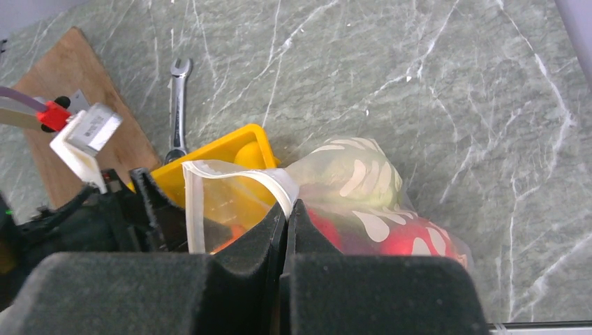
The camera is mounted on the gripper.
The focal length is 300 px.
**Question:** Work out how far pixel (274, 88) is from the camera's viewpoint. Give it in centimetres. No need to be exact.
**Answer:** Around 49 centimetres.

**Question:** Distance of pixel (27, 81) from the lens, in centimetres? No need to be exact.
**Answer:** 67 centimetres or so.

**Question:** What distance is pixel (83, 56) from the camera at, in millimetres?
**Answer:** 636 millimetres or so.

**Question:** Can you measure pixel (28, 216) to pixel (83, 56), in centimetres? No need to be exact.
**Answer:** That's roughly 34 centimetres.

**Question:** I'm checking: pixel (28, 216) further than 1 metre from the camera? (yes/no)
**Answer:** No

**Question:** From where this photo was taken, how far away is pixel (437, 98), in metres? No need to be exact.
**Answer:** Close to 0.41 metres.

